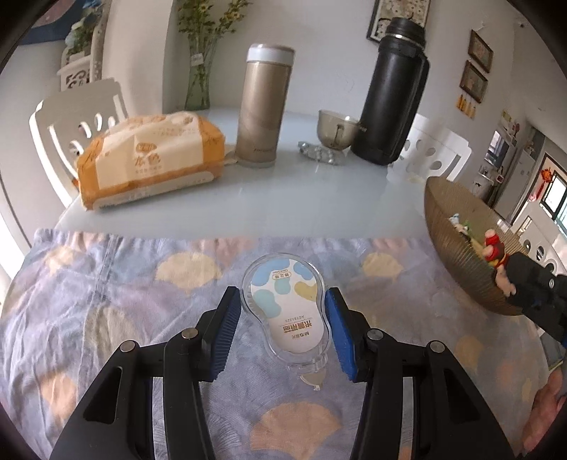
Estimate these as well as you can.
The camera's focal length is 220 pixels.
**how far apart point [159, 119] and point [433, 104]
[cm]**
121.1 cm

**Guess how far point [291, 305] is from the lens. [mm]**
109 mm

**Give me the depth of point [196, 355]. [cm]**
6.9 cm

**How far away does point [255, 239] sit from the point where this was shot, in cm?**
21.0 cm

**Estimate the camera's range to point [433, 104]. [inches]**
30.0 in

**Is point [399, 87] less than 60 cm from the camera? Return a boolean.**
true

